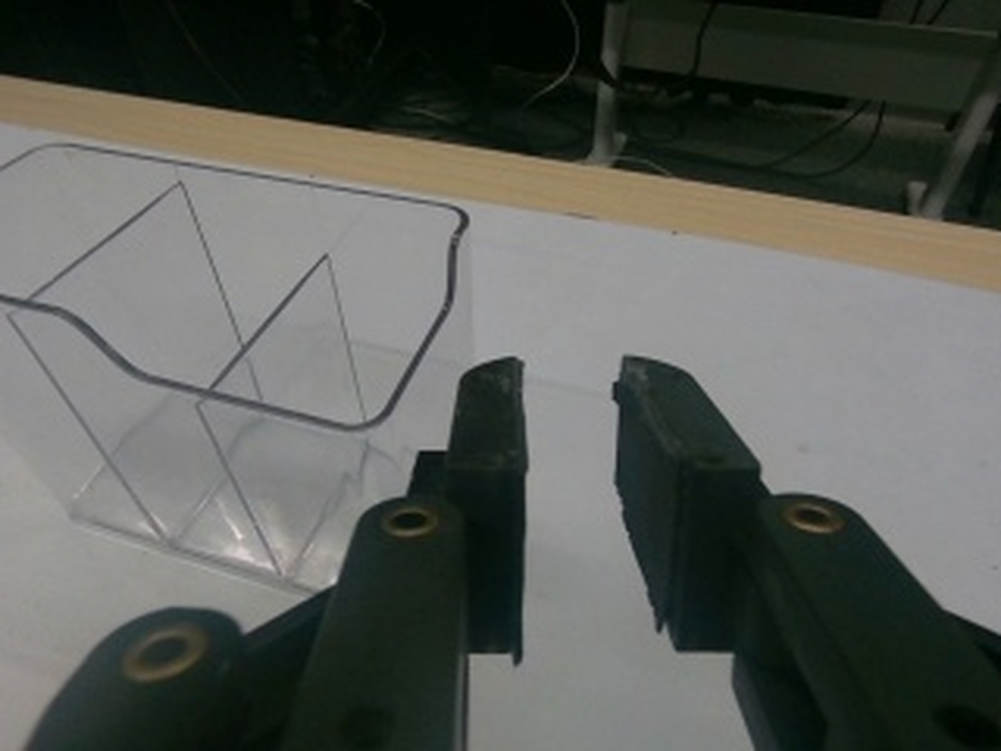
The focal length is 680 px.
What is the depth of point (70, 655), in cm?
19.0
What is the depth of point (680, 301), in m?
0.301
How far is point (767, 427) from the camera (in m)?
0.250
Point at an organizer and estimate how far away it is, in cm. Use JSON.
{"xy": [151, 298], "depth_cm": 21.2}
